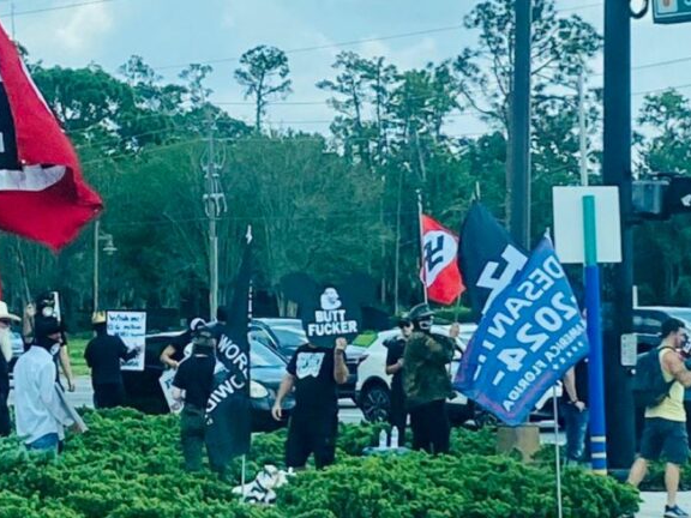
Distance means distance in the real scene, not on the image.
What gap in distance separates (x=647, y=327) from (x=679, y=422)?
11.3 m

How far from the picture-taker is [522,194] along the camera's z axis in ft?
47.0

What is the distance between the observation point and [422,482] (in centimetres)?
1018

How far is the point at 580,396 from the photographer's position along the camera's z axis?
15411mm

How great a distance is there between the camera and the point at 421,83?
79.7 m

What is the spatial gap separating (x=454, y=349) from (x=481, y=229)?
116 centimetres

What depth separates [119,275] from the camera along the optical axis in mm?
72850

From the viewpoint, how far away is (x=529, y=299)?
405 inches

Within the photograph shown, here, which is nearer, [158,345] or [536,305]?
[536,305]

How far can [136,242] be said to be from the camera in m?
72.5

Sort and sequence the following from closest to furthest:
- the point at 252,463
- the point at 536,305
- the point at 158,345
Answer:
the point at 536,305
the point at 252,463
the point at 158,345

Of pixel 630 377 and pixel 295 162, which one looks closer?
pixel 630 377

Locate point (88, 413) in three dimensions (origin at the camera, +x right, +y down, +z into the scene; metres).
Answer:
(-2.70, 1.62, 15.59)

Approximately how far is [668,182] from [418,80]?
6618 centimetres

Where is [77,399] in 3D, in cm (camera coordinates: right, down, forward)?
(-517, 272, 2860)

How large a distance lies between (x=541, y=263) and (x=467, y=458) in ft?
5.45

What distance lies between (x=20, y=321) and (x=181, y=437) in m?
4.86

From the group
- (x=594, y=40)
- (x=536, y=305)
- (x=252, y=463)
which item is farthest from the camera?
(x=594, y=40)

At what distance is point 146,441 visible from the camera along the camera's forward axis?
1363cm

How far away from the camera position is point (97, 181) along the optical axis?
68.2 metres

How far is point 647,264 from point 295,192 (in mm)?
22510

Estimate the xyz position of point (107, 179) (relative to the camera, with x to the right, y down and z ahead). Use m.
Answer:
(-11.09, -3.71, 69.04)
